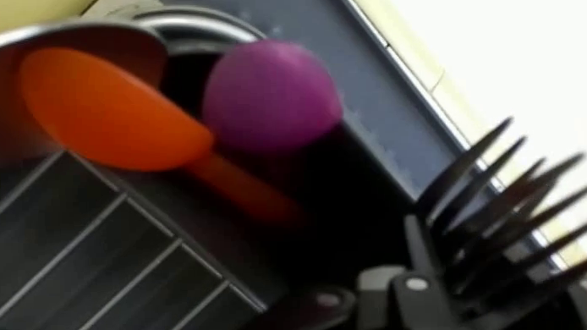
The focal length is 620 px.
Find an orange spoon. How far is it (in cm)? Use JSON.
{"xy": [103, 112], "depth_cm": 12.7}
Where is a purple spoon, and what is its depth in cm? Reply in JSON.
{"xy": [272, 106], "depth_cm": 14.0}
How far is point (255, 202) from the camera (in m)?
0.20
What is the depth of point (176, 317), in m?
0.29
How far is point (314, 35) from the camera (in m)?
0.26
